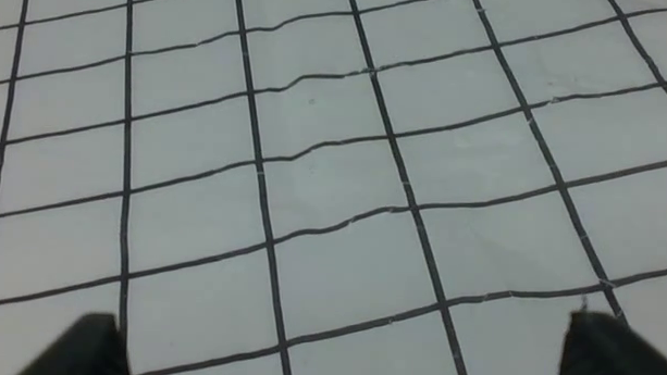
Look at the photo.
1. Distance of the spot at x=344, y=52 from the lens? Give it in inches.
The depth is 15.2 in.
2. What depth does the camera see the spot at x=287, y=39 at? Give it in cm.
Around 39.7 cm.
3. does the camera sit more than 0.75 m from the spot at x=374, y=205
no
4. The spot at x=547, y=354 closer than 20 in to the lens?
yes
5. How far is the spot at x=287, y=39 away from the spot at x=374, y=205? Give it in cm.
approx 10.4 cm
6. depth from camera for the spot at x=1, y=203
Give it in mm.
Roughly 351 mm.
